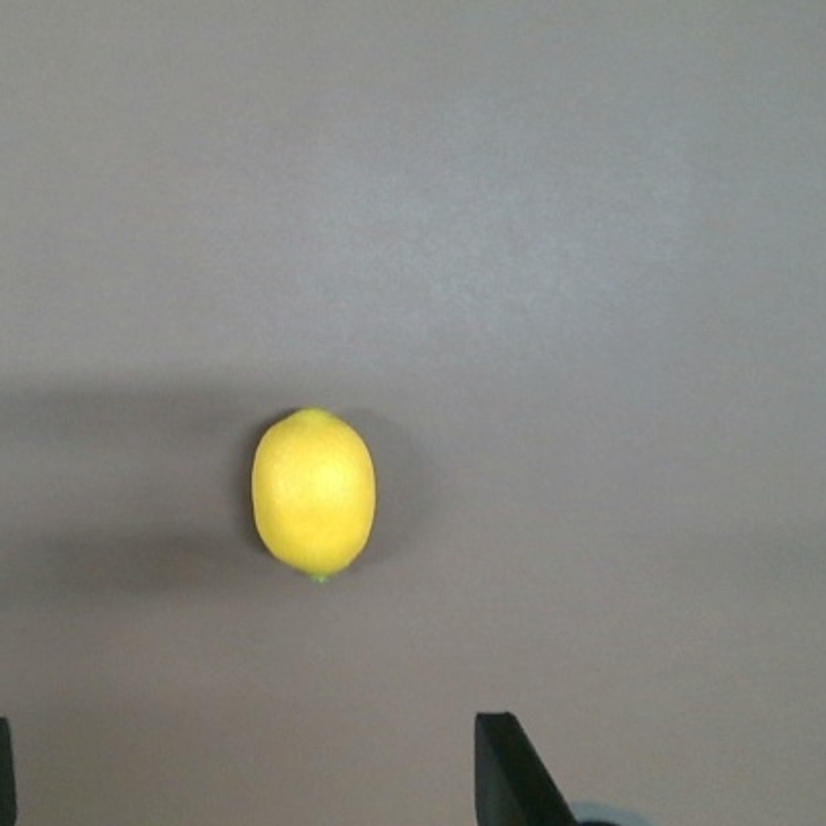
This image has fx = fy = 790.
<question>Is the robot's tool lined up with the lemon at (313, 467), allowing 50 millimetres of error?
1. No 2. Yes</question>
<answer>2</answer>
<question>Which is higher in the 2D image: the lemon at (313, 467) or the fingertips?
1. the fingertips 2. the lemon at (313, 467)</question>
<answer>2</answer>
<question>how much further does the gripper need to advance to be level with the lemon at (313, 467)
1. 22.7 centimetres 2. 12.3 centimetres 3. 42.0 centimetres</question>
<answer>1</answer>
